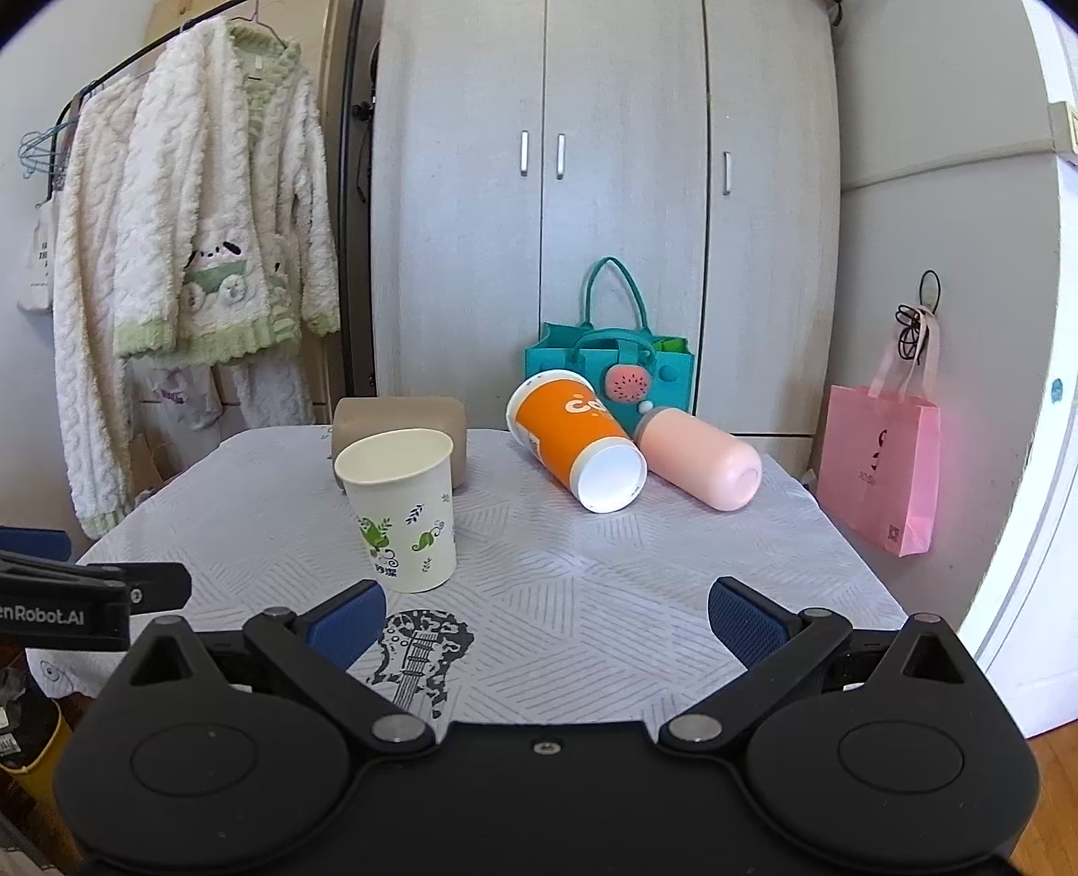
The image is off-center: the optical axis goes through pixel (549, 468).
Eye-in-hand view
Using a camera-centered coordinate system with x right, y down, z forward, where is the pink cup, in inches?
(5.4, 0.0, 14.7)
